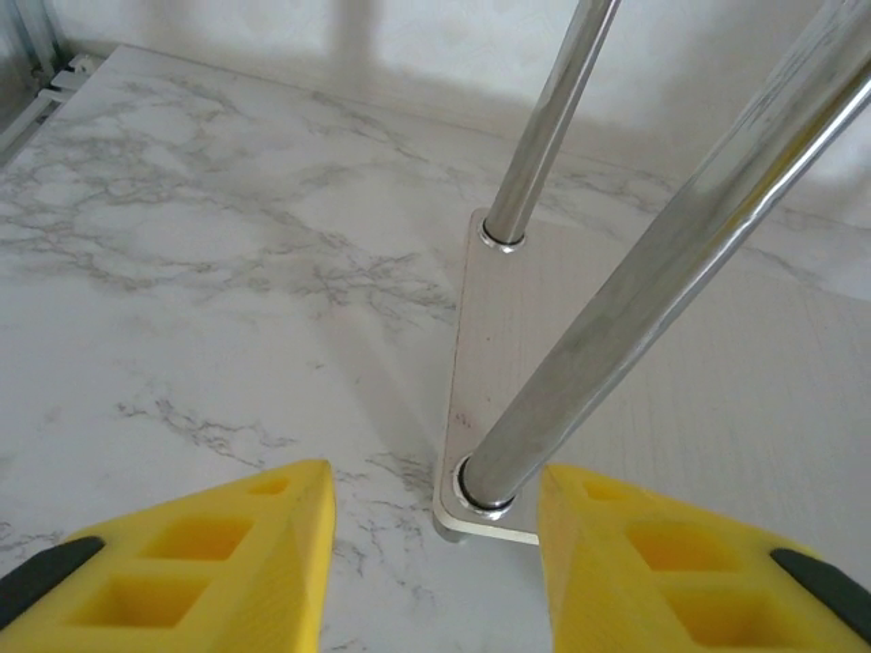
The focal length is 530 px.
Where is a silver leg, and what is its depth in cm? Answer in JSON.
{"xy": [818, 89], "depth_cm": 8.0}
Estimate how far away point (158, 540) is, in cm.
6.5
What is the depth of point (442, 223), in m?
0.42
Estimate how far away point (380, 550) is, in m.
0.28
